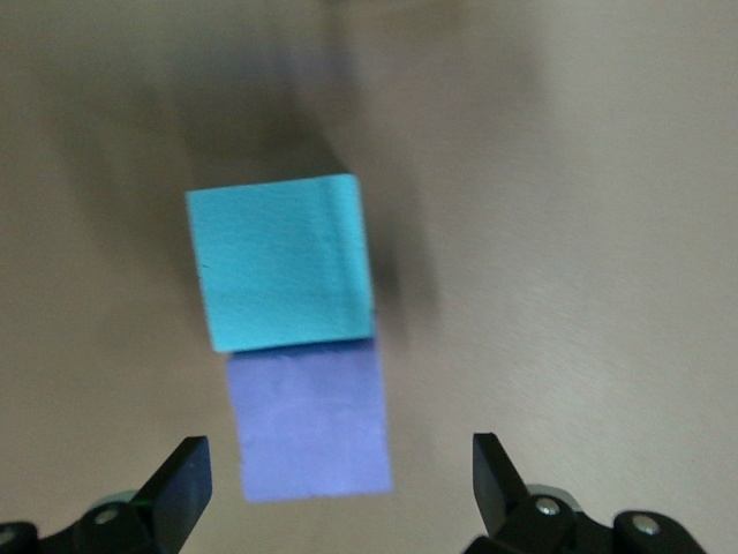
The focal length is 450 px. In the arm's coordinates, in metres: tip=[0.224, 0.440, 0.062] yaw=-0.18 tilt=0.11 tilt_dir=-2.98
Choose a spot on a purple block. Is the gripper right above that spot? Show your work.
Purple block: pixel (308, 420)
Going straight down, the gripper lands at: (346, 429)
Error right in the image ≈ -0.015 m
Error up in the image ≈ 0.003 m
Image right, in the arm's axes = (cos(yaw), sin(yaw)) = (cos(-0.18), sin(-0.18)) = (0.984, -0.179)
Image up, in the arm's axes = (-sin(yaw), cos(yaw)) = (0.179, 0.984)
Move = error right × image right + error up × image up = -0.015 × (0.984, -0.179) + 0.003 × (0.179, 0.984) = (-0.014, 0.006) m
Goal = tip + move = (0.224, 0.440) + (-0.014, 0.006) = (0.210, 0.446) m
Distance to move = √((-0.014)² + 0.006²) = 0.015 m
Lined up (within 0.02 m)? 0.015 < 0.02, so yes
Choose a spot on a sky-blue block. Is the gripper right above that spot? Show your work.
Sky-blue block: pixel (283, 262)
Going straight down, the gripper lands at: (346, 429)
Error right in the image ≈ -0.021 m
Error up in the image ≈ 0.065 m
Image right, in the arm's axes = (cos(yaw), sin(yaw)) = (cos(-0.18), sin(-0.18)) = (0.984, -0.179)
Image up, in the arm's axes = (-sin(yaw), cos(yaw)) = (0.179, 0.984)
Move = error right × image right + error up × image up = -0.021 × (0.984, -0.179) + 0.065 × (0.179, 0.984) = (-0.009, 0.068) m
Goal = tip + move = (0.224, 0.440) + (-0.009, 0.068) = (0.215, 0.508) m
Distance to move = √((-0.009)² + 0.068²) = 0.069 m
Lined up (within 0.02 m)? 0.069 ≥ 0.02, so no
